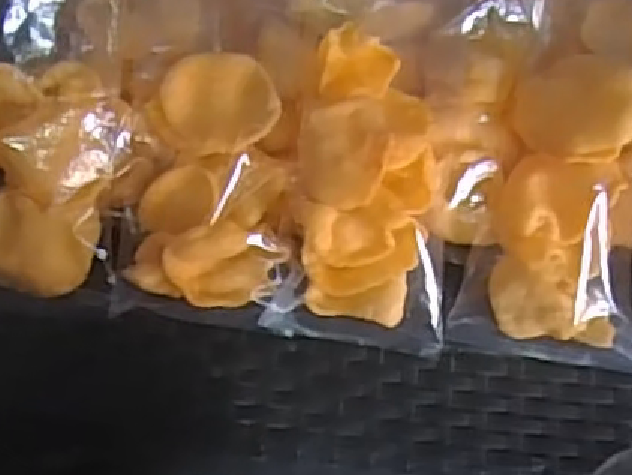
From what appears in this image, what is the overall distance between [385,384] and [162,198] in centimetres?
14.9

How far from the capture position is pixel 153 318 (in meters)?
0.484

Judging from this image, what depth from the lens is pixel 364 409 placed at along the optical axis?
465 millimetres

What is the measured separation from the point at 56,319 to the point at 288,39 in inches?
7.40

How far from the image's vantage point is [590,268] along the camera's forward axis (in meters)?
0.457

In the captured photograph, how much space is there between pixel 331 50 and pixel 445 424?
0.199 m

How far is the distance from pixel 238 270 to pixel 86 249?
77 millimetres

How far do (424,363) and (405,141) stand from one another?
0.374 feet

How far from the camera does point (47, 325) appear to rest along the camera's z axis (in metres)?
0.485

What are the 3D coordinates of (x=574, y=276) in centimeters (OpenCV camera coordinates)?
(13.2, 2.0, 46.7)

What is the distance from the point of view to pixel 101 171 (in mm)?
465

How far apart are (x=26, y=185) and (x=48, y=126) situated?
0.031m

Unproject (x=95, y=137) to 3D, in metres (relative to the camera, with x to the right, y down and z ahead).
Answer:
(-0.110, -0.050, 0.466)

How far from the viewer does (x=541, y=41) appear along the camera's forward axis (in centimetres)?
48.4

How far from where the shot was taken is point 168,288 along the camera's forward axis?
18.72 inches

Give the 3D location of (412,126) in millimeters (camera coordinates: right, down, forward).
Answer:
(50, -57, 476)

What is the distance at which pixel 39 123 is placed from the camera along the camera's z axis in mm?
460

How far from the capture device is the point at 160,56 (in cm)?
49.6
